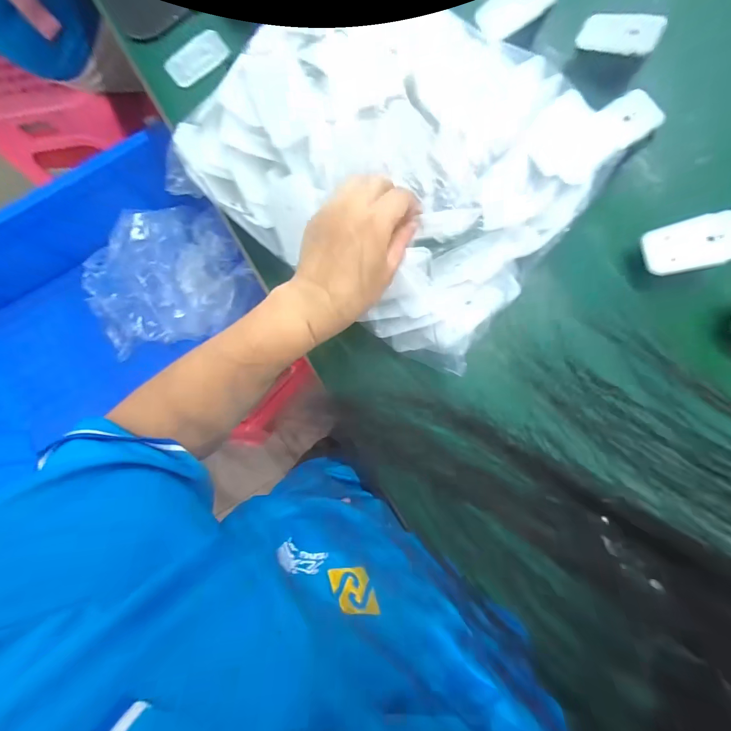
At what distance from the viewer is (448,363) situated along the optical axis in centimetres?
30.1

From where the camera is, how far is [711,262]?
0.987 ft

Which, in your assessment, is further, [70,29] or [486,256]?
[70,29]

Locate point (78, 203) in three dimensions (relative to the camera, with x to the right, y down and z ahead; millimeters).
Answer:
(-474, -269, 574)

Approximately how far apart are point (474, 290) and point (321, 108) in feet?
0.643

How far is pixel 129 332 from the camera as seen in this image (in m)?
0.600

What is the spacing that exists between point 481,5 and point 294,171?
27.5 cm

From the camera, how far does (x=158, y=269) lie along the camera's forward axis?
586 mm

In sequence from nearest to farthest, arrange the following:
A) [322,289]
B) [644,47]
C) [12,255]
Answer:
1. [322,289]
2. [644,47]
3. [12,255]

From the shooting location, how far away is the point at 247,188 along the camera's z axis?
0.979 ft

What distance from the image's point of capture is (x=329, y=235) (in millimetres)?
234

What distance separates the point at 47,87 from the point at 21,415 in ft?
2.194

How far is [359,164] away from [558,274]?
21.8 cm

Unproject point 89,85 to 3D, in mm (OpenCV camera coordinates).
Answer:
(-502, -509, 630)

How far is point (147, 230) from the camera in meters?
0.553

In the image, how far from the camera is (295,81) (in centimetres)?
28.4

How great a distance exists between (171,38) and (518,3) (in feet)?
1.236

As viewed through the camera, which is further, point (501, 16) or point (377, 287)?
point (501, 16)

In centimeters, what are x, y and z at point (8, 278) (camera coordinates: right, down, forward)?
(-58.2, -14.1, 56.6)

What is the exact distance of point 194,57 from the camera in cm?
39.1

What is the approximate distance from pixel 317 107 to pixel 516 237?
19.8 cm

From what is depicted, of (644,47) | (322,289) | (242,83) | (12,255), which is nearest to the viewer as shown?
(322,289)

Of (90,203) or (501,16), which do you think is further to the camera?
(90,203)
